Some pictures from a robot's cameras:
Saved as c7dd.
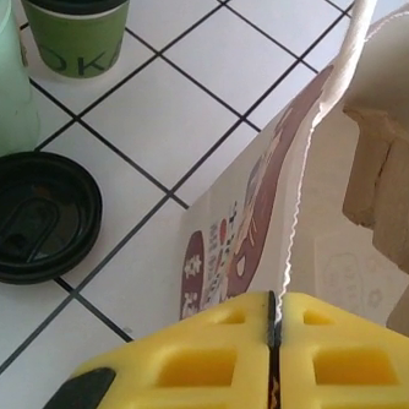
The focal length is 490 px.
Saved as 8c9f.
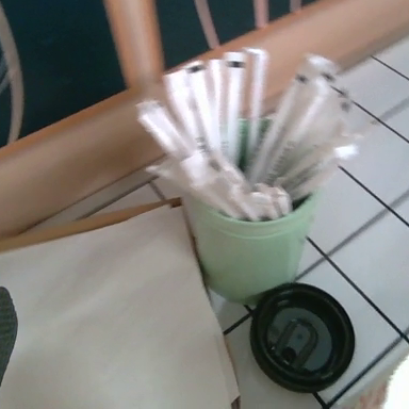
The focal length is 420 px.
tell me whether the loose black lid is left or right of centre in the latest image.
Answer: Right.
